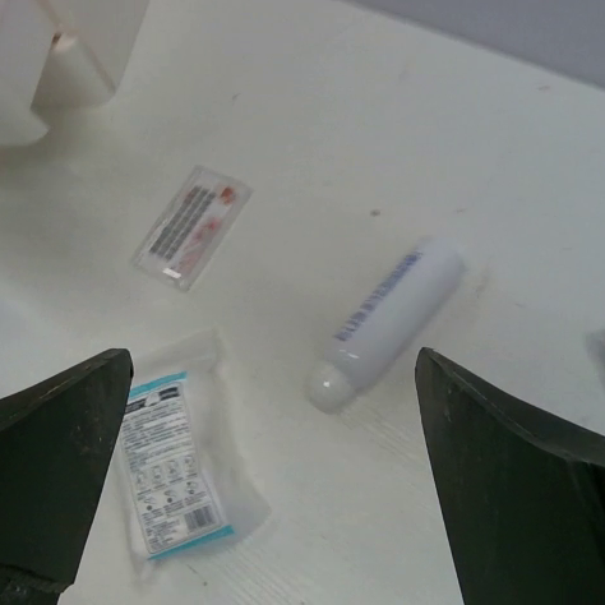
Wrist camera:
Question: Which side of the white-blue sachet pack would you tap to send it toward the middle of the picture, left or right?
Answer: left

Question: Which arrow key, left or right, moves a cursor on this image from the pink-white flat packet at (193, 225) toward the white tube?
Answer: right

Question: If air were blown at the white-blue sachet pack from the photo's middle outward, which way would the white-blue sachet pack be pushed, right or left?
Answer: left

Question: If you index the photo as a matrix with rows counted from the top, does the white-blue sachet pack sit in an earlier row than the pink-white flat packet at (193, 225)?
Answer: no

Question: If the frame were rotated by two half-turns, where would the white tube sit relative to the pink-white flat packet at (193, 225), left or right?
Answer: right

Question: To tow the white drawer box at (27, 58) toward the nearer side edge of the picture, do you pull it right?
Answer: no

